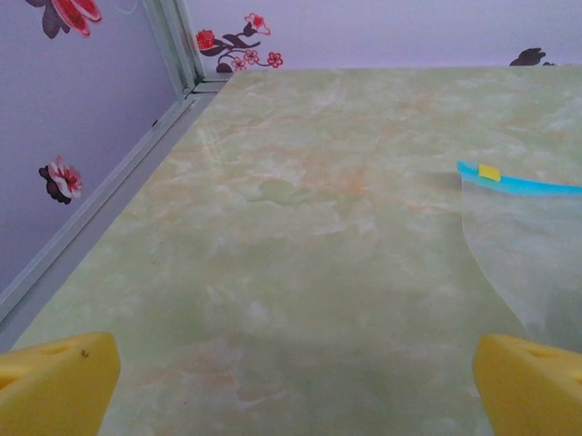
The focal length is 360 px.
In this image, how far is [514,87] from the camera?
32.6 cm

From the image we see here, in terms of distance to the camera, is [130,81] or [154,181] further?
[130,81]

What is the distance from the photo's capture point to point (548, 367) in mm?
70

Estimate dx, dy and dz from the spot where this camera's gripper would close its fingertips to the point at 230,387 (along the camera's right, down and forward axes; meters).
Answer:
(-0.030, 0.050, 0.072)

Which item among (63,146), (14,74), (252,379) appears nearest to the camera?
(252,379)

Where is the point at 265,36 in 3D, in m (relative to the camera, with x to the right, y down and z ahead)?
(-0.030, -0.221, 0.433)

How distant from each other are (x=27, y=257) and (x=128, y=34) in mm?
254

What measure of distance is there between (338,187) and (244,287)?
0.332ft

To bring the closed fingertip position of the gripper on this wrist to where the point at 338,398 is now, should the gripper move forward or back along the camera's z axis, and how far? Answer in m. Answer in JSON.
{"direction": "forward", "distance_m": 0.063}

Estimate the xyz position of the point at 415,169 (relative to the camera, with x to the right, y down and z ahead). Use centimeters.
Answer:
(9.1, -3.6, 26.2)

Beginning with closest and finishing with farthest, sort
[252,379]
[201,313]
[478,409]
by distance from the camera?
[478,409]
[252,379]
[201,313]

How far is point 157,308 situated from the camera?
0.670 ft

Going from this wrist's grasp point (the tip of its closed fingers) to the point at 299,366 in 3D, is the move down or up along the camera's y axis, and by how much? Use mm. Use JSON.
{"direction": "down", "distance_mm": 41}

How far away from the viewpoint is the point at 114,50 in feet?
1.22

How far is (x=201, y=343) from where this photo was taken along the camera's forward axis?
0.18 metres

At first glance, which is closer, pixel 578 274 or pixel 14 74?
pixel 578 274

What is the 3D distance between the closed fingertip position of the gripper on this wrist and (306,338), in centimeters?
9.0

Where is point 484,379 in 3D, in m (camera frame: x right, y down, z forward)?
(0.050, 0.041, 0.091)

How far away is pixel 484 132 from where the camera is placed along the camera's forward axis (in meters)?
0.28

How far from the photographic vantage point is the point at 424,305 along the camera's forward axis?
0.18m

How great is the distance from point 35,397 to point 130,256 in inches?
7.01

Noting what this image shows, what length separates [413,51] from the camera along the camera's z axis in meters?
0.40

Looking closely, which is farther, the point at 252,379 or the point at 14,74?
the point at 14,74

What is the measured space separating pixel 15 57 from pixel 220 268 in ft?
0.80

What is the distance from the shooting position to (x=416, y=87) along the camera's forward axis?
1.144 ft

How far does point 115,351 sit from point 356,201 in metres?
0.18

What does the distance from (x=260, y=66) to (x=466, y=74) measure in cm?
24.6
